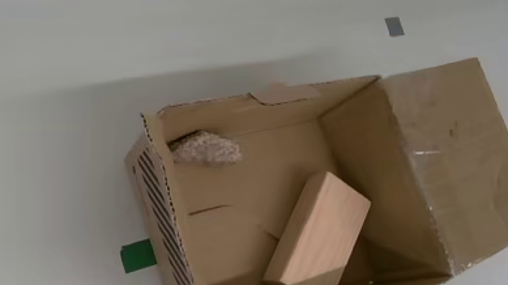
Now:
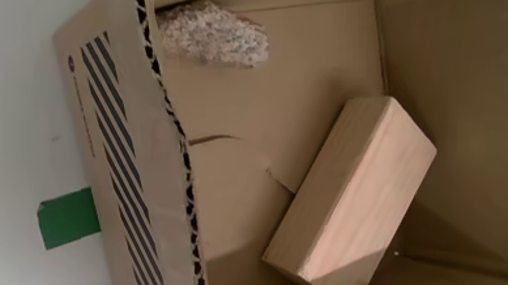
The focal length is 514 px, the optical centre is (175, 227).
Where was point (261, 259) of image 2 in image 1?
[261, 280]
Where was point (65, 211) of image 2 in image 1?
[136, 251]
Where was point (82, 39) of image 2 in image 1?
[137, 155]
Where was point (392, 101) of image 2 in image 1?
[328, 173]
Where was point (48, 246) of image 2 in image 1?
[127, 271]
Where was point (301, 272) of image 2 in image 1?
[282, 280]
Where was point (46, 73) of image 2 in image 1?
[121, 178]
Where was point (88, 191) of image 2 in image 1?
[148, 240]
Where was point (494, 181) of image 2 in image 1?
[406, 214]
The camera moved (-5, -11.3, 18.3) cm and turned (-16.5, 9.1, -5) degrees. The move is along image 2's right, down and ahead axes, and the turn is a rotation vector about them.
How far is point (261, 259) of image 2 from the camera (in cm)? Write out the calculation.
Same point in image 1: (261, 280)
Lens distortion: small
Without the rotation = (261, 280) rotated by (16.5, -9.1, 5) degrees = (180, 135)
Shift in y = 135 - 259 = -124 px
Pixels from centre = 135 - 227 = -92 px
Depth = (focal length * move down - pixels from centre * move ahead) / shift = (514 * (-11.3) - (-92) * 18.3) / (-124) = (-5808.2 - (-1683.6)) / (-124) = -4124.6 / (-124) = 33.3 cm
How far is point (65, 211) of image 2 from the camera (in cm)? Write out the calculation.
Same point in image 1: (136, 251)
Lens distortion: small
Without the rotation = (136, 251) rotated by (16.5, -9.1, 5) degrees = (54, 92)
Shift in y = 92 - 211 = -119 px
Pixels from centre = 92 - 227 = -135 px
Depth = (focal length * move down - pixels from centre * move ahead) / shift = (514 * (-11.3) - (-135) * 18.3) / (-119) = (-5808.2 - (-2470.5)) / (-119) = -3337.7 / (-119) = 28.0 cm
